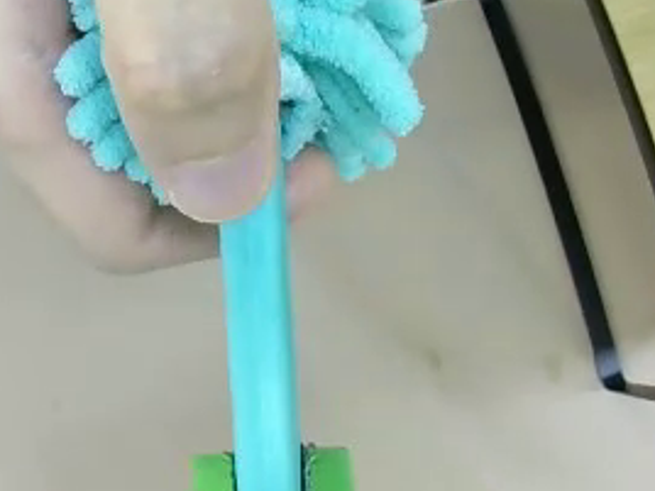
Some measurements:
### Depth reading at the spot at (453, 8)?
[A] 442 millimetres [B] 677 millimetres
A

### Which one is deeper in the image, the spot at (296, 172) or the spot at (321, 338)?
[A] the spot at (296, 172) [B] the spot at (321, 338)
B

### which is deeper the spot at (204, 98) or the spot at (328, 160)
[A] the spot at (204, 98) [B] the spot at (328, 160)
B

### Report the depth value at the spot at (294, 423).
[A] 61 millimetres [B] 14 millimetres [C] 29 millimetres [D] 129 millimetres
D

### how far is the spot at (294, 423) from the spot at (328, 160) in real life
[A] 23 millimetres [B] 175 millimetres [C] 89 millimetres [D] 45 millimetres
D

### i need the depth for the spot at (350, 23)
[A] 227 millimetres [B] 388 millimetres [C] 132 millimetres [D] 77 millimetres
C

